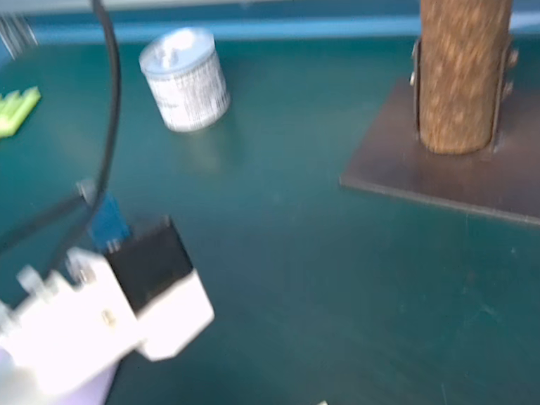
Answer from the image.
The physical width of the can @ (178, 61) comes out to seven centimetres.
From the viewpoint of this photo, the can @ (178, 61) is forty-six centimetres away.
